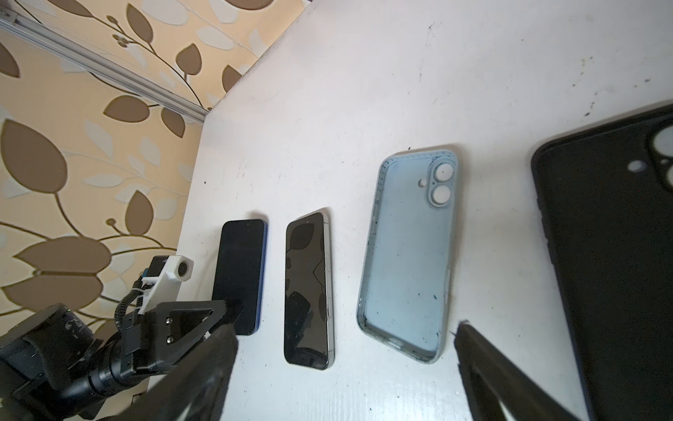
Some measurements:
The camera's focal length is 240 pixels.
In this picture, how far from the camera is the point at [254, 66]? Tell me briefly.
The depth of the point at [254, 66] is 0.551 m.
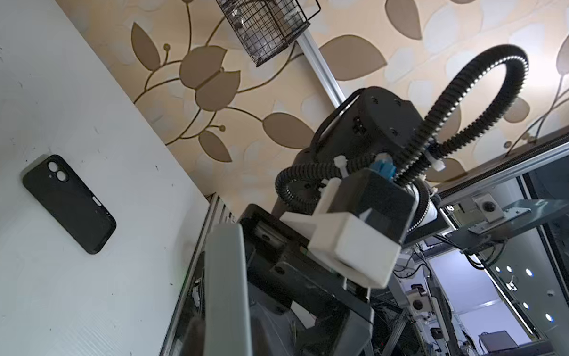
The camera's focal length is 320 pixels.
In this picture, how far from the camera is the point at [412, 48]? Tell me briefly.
The depth of the point at [412, 48] is 0.725 m.
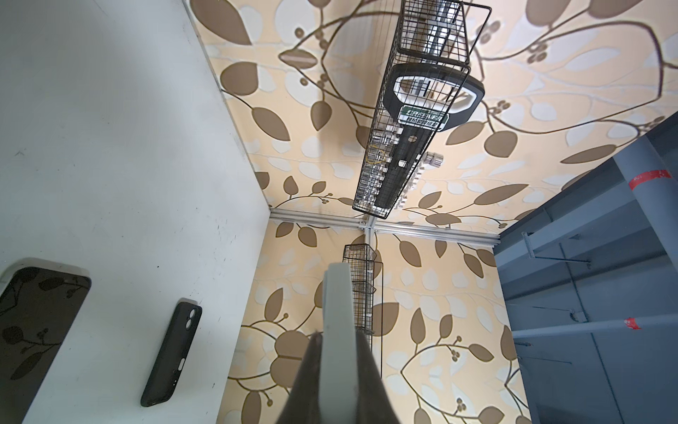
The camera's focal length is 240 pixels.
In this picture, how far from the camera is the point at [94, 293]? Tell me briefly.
The depth of the point at [94, 293] is 0.281 m.
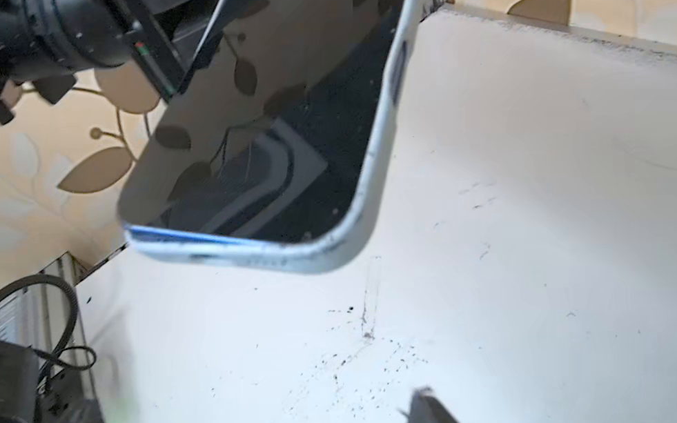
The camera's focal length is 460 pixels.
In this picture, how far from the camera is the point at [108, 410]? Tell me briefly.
The depth of the point at [108, 410] is 0.471 m.
